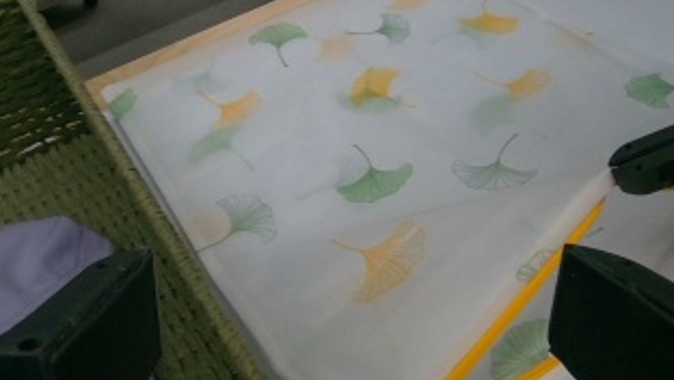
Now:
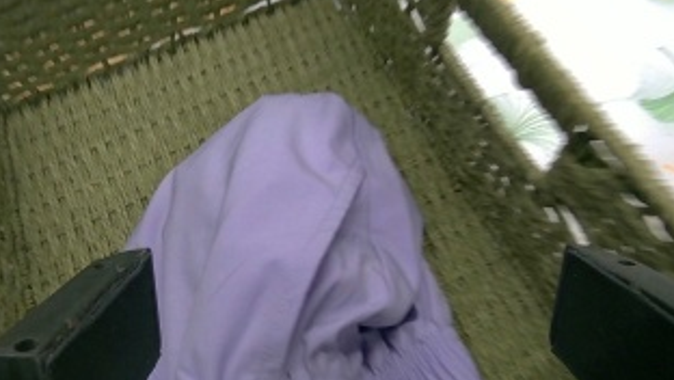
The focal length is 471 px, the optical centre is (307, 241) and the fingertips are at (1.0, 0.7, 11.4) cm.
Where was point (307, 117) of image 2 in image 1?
[34, 238]
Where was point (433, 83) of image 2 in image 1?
[145, 202]
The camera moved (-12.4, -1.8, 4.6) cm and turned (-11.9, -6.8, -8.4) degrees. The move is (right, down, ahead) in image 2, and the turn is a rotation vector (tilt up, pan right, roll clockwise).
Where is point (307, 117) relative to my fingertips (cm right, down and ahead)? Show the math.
In image 1: (34, 238)
Lens distortion: small
Corrected for the turn = (34, 238) rotated by (11.9, 6.8, 8.4) degrees = (107, 107)
Parallax in x = 107 - 307 = -200 px
Pixels from centre = 107 - 307 = -200 px
Depth = (focal length × move right - pixels from centre × move ahead) / parallax = (471 × (-12.4) - (-200) × 4.6) / (-200) = (-5840.4 - (-920)) / (-200) = -4920.4 / (-200) = 24.6 cm
Right of the camera = (x - centre x) × depth / focal length = (307 - 307) × 24.6 / 471 = 0.0 cm
Down from the camera = (y - centre y) × depth / focal length = (117 - 241) × 24.6 / 471 = -6.5 cm
Offset = (right, down, depth) - fingertips = (0.0, -6.5, 24.6) - (1.0, 0.7, 11.4) = (-1.0, -7.2, 13.2) cm
Between the fingers? no
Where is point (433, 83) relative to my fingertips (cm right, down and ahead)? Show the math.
In image 1: (145, 202)
Lens distortion: small
Corrected for the turn = (145, 202) rotated by (11.9, 6.8, 8.4) degrees = (214, 84)
Parallax in x = 214 - 433 = -219 px
Pixels from centre = 214 - 307 = -93 px
Depth = (focal length × move right - pixels from centre × move ahead) / parallax = (471 × (-12.4) - (-93) × 4.6) / (-219) = (-5840.4 - (-427.8)) / (-219) = -5412.6 / (-219) = 24.7 cm
Right of the camera = (x - centre x) × depth / focal length = (433 - 307) × 24.7 / 471 = 6.6 cm
Down from the camera = (y - centre y) × depth / focal length = (83 - 241) × 24.7 / 471 = -8.3 cm
Offset = (right, down, depth) - fingertips = (6.6, -8.3, 24.7) - (1.0, 0.7, 11.4) = (5.6, -9.0, 13.3) cm
Between the fingers? no
